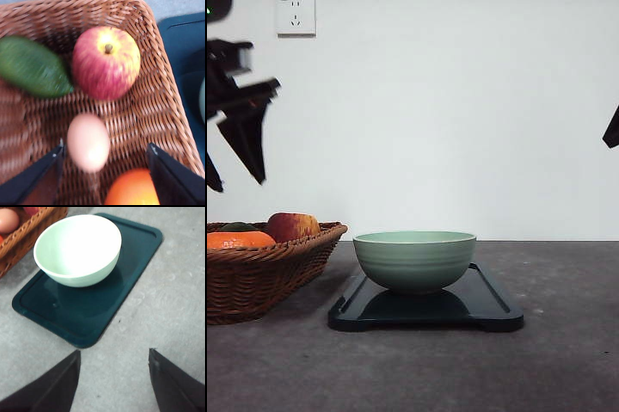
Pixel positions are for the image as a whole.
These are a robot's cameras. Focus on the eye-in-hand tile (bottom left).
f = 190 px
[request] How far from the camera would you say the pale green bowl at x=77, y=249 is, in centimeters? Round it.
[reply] 35 centimeters
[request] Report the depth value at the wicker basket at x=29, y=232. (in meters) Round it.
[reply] 0.36 meters
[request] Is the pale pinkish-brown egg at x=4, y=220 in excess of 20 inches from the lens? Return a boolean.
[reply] false
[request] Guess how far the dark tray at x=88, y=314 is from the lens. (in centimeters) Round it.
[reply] 30 centimeters
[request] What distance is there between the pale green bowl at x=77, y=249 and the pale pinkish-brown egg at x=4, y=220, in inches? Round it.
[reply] 6 inches
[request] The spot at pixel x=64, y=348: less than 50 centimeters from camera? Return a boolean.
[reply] true
